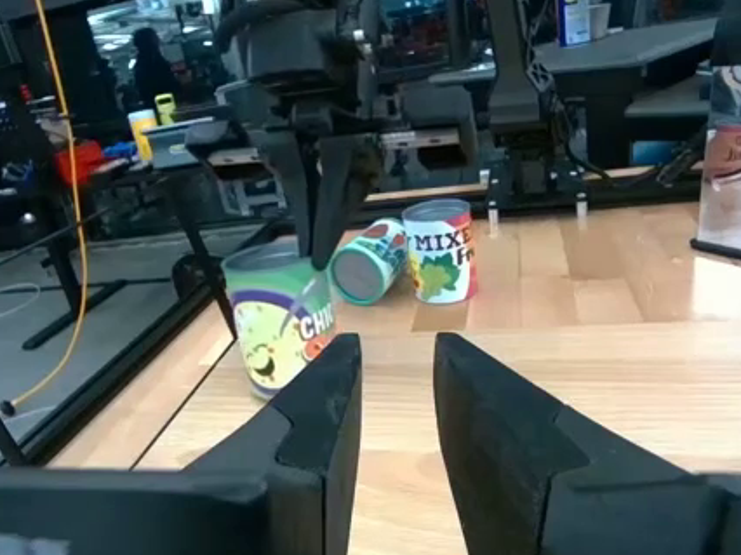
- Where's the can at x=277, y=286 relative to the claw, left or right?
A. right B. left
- B.
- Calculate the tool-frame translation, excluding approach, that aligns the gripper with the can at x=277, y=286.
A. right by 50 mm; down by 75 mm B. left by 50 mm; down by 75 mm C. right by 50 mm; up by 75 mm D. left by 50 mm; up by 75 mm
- B.
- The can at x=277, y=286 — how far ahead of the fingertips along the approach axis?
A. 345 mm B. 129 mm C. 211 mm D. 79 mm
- C.
